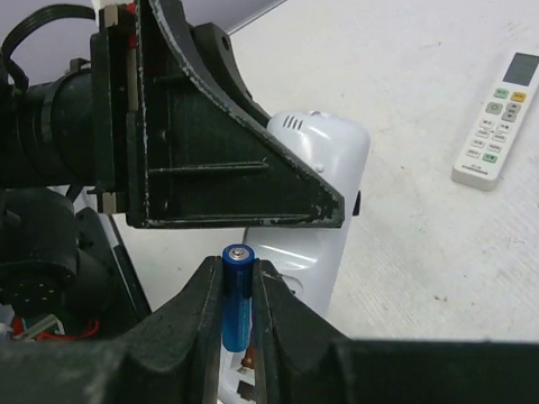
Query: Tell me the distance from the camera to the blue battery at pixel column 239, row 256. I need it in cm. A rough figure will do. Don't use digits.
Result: fourteen centimetres
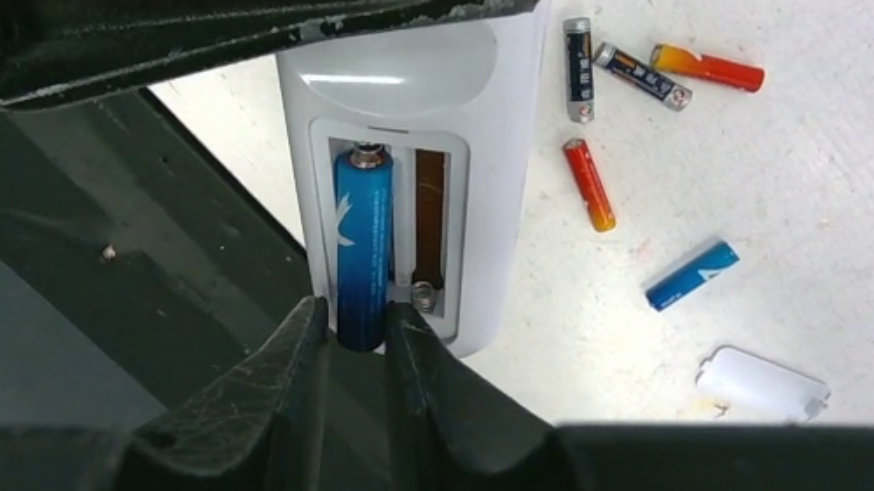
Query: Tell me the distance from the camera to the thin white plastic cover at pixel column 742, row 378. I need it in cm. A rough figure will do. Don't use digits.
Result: thirty-four centimetres
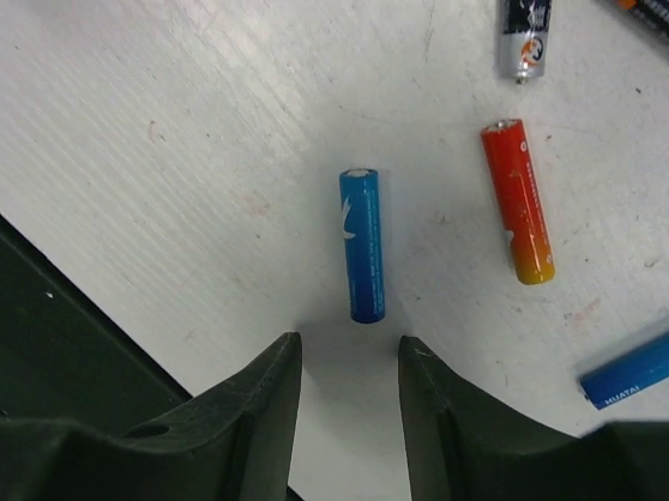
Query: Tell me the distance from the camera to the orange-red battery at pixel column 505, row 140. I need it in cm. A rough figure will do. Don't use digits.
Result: eleven centimetres
